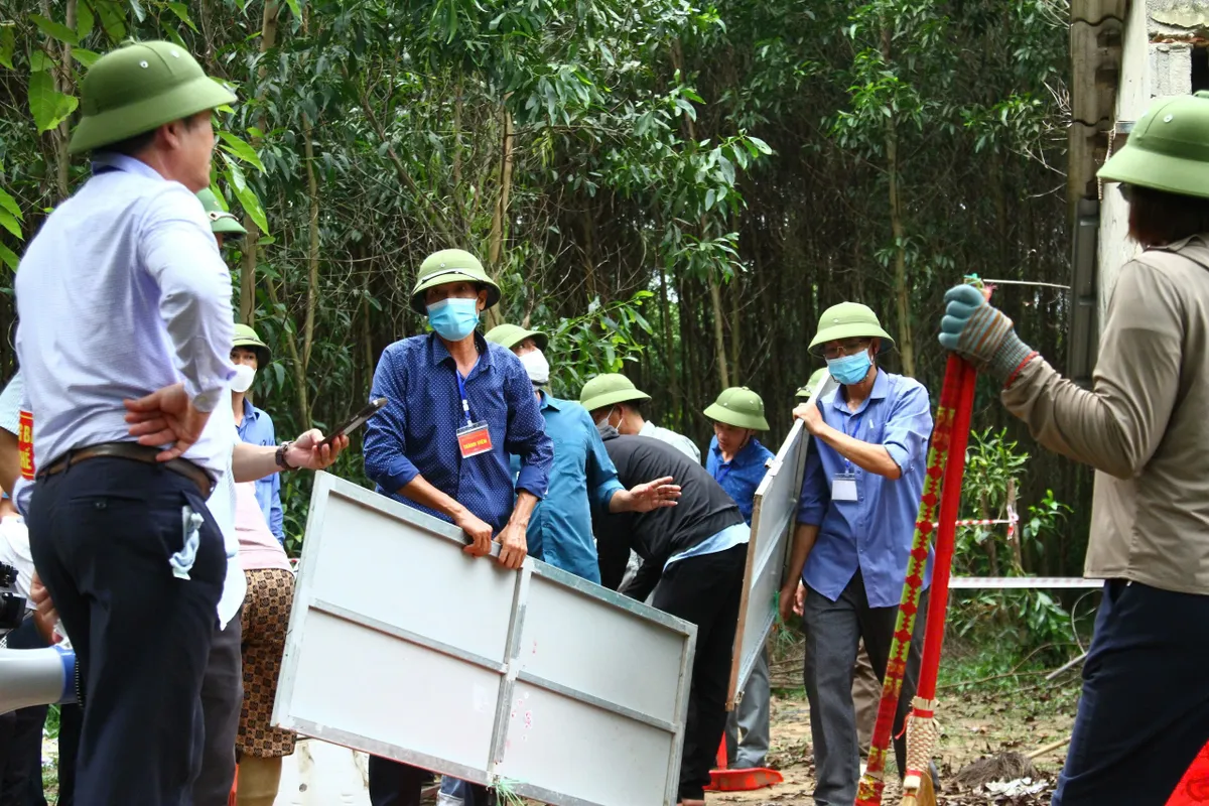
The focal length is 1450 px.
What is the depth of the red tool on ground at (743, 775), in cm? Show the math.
Opposite edges: (709, 773), (781, 774)
True size: about 35.4 cm
Apparent size = sqrt((781 - 709)^2 + (774 - 773)^2) = 72 px
Depth = focal length * true size / apparent size = 1450 * 35.4 / 72 = 712.9 cm
